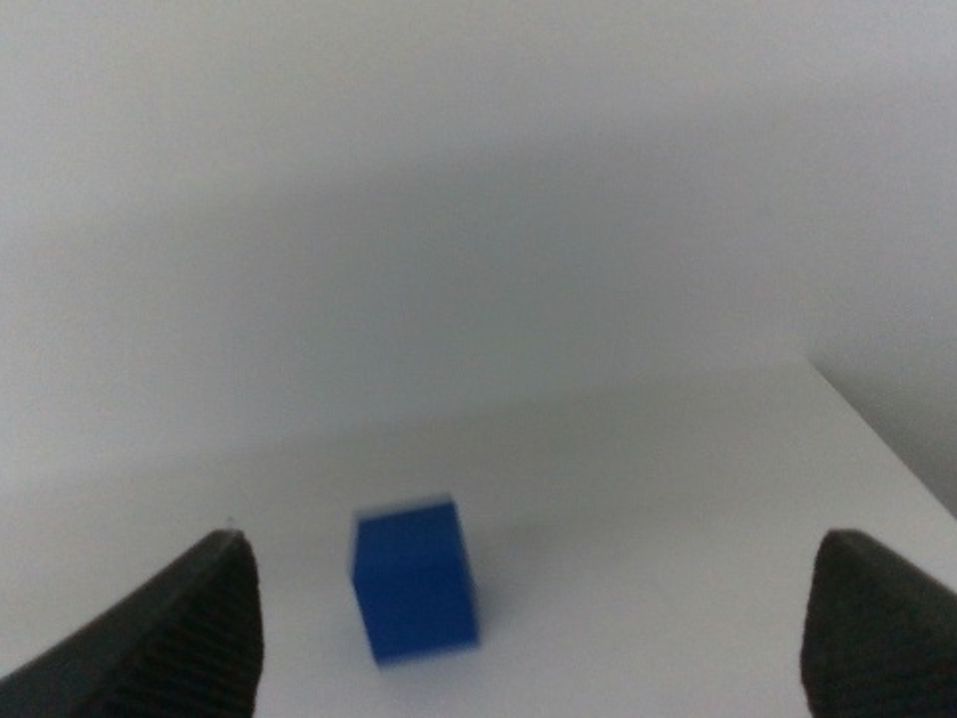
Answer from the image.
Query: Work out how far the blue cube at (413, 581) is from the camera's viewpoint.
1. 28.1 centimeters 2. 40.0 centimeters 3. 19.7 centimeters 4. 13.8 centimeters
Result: 2
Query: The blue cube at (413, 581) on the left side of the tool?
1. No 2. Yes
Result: 2
